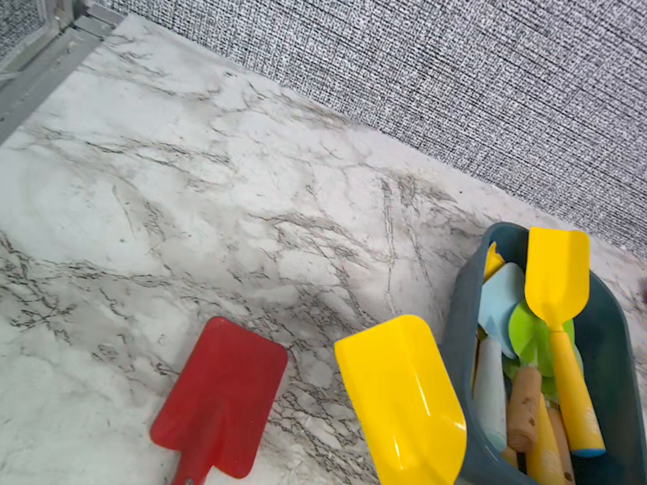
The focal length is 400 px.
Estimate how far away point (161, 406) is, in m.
0.257
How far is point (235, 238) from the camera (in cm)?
34.1
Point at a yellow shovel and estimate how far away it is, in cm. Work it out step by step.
Pixel: (556, 292)
Edges: (554, 230), (570, 451)
Apparent span = sqrt((570 - 554)^2 + (451 - 230)^2) = 222 px
True span ≈ 18.3 cm
Depth = focal length * true span / apparent span = 400 * 18.3 / 222 = 33.0 cm
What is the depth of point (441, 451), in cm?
17.7
